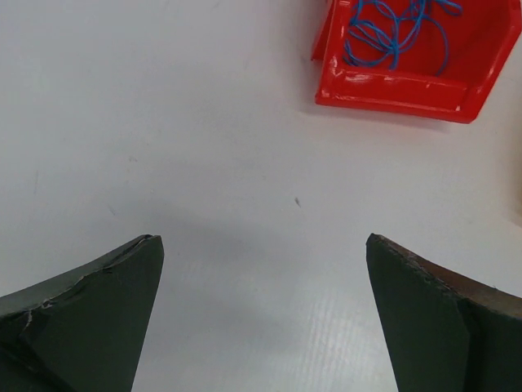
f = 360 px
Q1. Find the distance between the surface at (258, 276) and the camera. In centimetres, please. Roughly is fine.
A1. 25 centimetres

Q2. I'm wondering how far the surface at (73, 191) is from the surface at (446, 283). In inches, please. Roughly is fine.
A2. 10 inches

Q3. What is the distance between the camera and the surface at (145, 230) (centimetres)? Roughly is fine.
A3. 25 centimetres

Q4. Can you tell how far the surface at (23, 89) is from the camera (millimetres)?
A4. 277 millimetres

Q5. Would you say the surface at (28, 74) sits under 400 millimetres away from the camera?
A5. yes

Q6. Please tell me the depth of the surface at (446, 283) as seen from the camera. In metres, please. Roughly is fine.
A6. 0.09 metres

